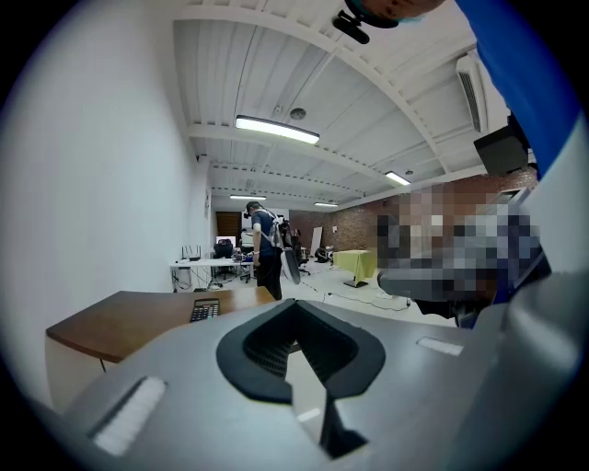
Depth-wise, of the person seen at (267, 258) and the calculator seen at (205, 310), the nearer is the calculator.
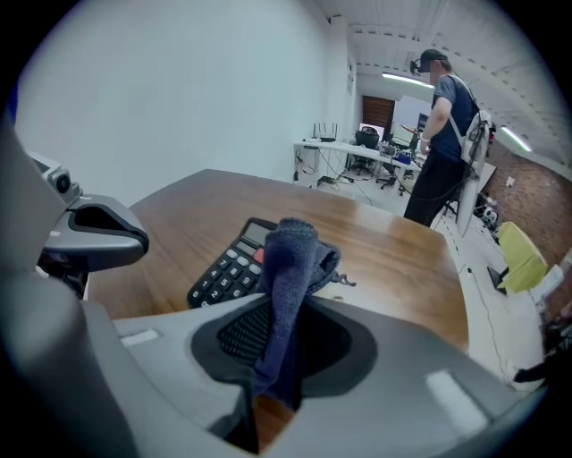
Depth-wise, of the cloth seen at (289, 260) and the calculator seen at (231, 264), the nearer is the cloth.
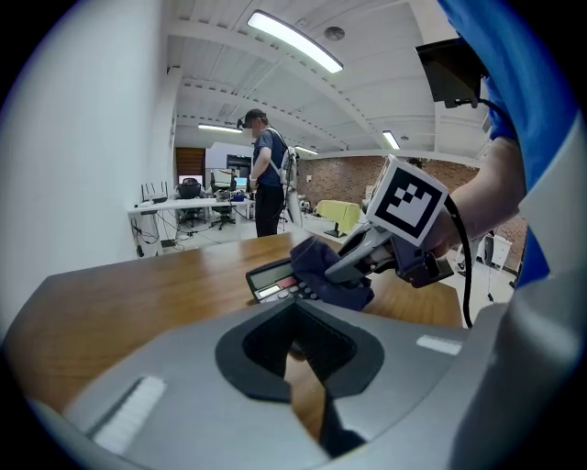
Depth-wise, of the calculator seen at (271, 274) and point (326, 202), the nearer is the calculator seen at (271, 274).
